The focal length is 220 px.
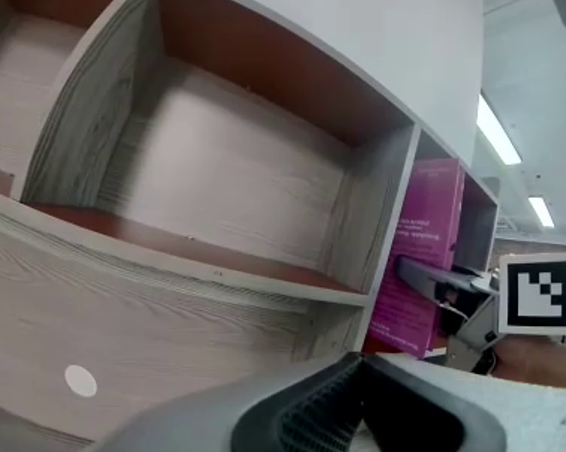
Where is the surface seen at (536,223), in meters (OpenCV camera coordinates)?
(4.783, -0.163, 2.571)

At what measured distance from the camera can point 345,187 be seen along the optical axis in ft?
1.064

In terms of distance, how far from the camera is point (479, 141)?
191.0cm

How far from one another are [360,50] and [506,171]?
3334mm

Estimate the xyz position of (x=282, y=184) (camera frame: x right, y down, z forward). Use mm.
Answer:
(-2, -56, 316)

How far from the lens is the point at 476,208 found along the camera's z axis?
321 mm

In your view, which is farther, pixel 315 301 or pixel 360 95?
pixel 315 301

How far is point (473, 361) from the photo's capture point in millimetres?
135

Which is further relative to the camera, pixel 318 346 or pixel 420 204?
pixel 318 346

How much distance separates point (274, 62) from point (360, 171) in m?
0.173

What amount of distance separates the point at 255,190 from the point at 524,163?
3383 mm

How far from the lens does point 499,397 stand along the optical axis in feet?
0.123

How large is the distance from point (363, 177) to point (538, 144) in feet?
9.496

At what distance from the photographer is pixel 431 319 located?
0.190 m

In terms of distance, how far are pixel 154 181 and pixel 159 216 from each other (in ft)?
0.132

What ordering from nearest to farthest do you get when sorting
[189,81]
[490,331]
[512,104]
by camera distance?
1. [490,331]
2. [189,81]
3. [512,104]

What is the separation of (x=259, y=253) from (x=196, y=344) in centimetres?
14.6

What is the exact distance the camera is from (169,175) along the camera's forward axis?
0.278 meters

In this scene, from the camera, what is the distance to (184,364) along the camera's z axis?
0.279m

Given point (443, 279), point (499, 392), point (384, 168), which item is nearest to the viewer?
point (499, 392)

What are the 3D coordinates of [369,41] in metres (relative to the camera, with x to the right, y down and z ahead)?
(0.134, -0.359, 0.348)

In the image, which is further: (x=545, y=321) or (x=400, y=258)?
(x=400, y=258)

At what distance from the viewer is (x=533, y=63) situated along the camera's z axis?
808mm
